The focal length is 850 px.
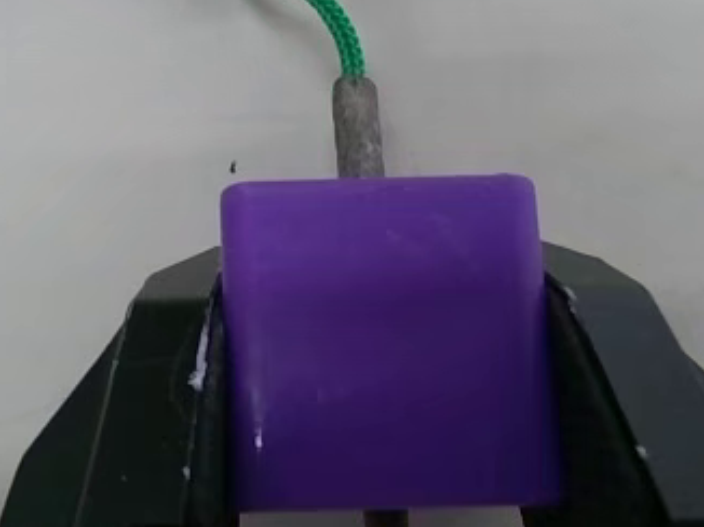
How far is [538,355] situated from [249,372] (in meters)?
0.03

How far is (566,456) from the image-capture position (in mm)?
74

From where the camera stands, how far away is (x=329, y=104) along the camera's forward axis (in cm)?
10.7

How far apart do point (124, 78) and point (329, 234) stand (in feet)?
0.15

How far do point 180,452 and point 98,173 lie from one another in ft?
0.17

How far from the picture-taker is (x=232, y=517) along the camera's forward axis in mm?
76

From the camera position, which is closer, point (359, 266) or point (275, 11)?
point (359, 266)

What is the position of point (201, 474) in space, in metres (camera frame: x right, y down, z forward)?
(-0.011, 0.016, 0.064)

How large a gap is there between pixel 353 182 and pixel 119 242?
37mm

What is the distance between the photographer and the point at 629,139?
10.8cm

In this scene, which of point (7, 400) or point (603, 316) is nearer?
point (603, 316)

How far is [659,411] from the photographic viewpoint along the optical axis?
66mm

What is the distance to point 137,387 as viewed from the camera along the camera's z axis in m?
0.07

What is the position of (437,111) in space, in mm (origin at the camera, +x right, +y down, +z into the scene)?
(11, -19, 107)

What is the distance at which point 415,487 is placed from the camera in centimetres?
7.3

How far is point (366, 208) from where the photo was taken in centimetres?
7.7

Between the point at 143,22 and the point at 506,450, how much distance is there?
72 mm

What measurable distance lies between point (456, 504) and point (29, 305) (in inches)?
2.21

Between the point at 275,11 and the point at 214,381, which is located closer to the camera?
the point at 214,381

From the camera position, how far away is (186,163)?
10.4 centimetres

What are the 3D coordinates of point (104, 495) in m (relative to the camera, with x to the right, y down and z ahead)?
(-0.018, 0.016, 0.060)
